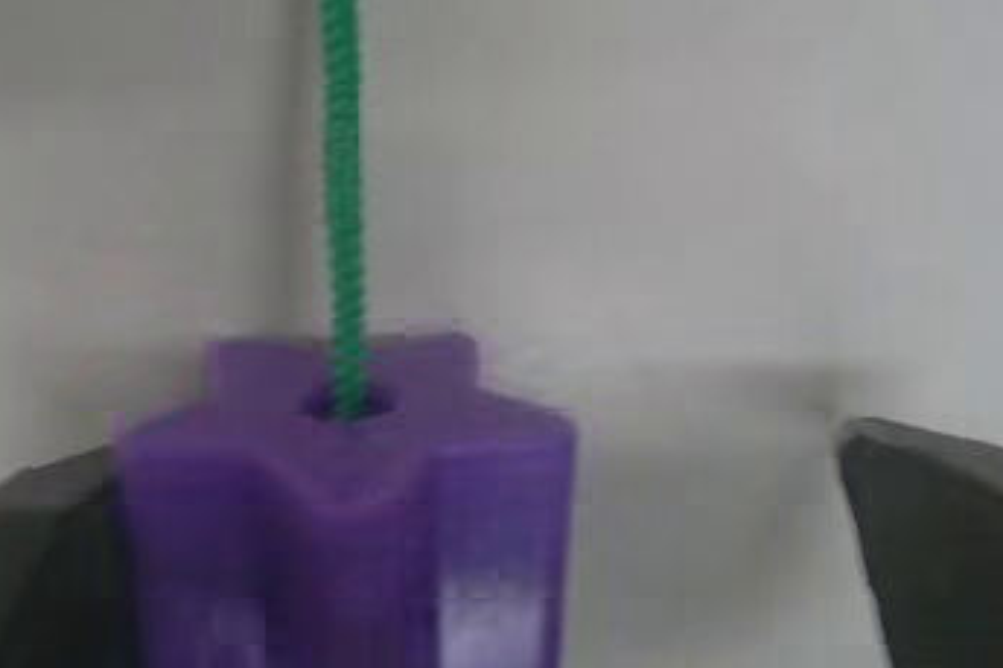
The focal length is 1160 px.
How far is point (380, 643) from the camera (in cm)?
7.9
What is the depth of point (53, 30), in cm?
8.8
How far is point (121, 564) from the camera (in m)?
0.083
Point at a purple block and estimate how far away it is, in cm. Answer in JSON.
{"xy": [342, 581], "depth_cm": 7.7}
